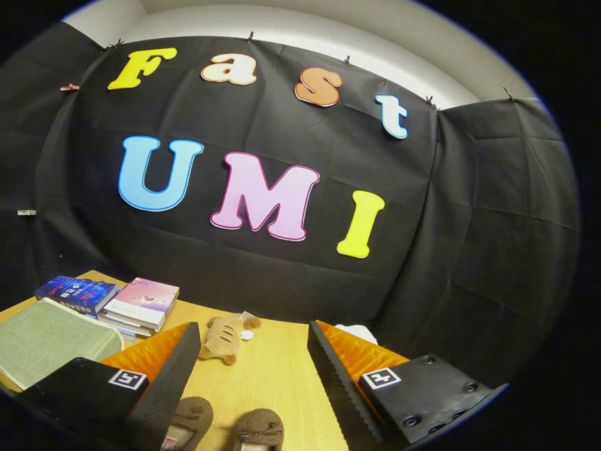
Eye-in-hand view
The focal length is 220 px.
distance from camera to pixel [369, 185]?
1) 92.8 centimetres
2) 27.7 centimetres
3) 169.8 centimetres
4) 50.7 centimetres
1) 92.8 centimetres
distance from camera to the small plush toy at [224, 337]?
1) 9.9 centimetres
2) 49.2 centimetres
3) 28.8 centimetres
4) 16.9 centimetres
2) 49.2 centimetres
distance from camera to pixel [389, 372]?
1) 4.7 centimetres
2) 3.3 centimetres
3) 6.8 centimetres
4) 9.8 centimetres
3) 6.8 centimetres
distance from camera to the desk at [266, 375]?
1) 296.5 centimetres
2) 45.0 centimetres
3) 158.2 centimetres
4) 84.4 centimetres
2) 45.0 centimetres
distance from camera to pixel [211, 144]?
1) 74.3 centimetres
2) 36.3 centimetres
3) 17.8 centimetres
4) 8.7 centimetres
1) 74.3 centimetres
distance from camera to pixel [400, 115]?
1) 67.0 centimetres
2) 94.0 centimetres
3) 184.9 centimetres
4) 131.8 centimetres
2) 94.0 centimetres
